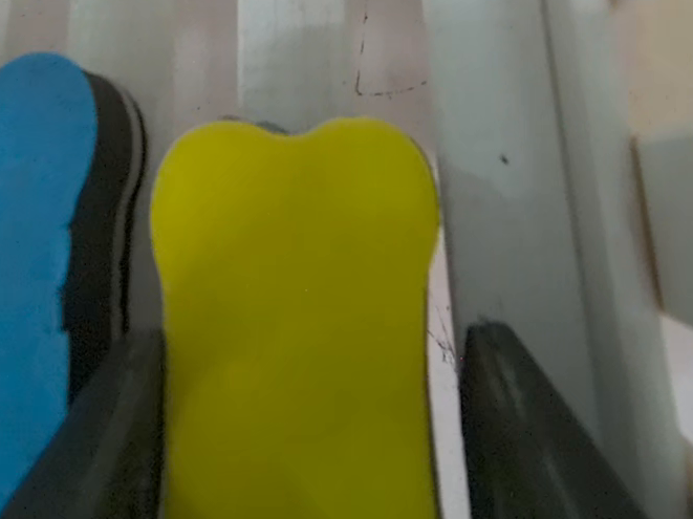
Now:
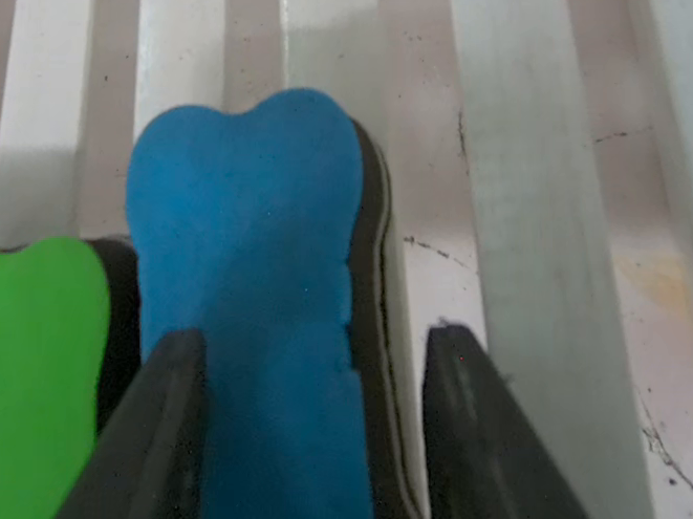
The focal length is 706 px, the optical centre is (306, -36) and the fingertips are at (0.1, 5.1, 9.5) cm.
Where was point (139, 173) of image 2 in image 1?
out of view
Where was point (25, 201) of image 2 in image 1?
out of view
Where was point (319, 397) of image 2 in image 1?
[27, 358]
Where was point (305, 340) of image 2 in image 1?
[19, 301]
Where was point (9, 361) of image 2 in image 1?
out of view
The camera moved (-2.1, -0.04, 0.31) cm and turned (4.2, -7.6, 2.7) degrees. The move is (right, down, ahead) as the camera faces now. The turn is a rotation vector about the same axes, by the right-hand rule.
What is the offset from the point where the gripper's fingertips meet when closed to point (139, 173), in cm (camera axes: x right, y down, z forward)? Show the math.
Match in image 1: out of view, so can't triangulate
Depth ≈ 11.0 cm
Right of the camera ≈ -2.6 cm
Down from the camera ≈ 3.0 cm
From the fingertips = (right, down, depth) − fingertips = (-2.6, 3.0, 11.0) − (0.1, 5.1, 9.5) = (-2.7, -2.1, 1.5) cm
Between the fingers? no
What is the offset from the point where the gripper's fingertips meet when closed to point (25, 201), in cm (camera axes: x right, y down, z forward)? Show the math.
Match in image 1: out of view, so can't triangulate
Depth ≈ 13.5 cm
Right of the camera ≈ -5.4 cm
Down from the camera ≈ 4.2 cm
From the fingertips = (right, down, depth) − fingertips = (-5.4, 4.2, 13.5) − (0.1, 5.1, 9.5) = (-5.5, -0.9, 4.0) cm
Between the fingers? no
